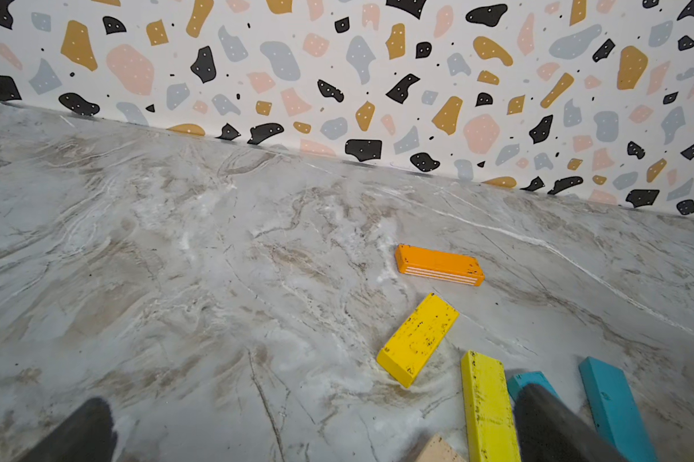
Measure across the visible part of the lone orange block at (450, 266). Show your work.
Real size ≈ 9.1 cm
Edges: (395, 257), (482, 272)
Size in the image = √((482 - 395)² + (272 - 257)²) = 88 px
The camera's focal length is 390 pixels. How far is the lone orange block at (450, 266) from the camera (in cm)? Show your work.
Depth = focal length × real size / size in the image = 390 × 9.1 / 88 = 40.3 cm
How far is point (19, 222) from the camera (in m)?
0.336
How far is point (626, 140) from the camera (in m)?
0.589
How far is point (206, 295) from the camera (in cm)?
31.8
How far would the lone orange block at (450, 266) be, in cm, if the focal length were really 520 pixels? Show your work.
Depth = focal length × real size / size in the image = 520 × 9.1 / 88 = 53.8 cm
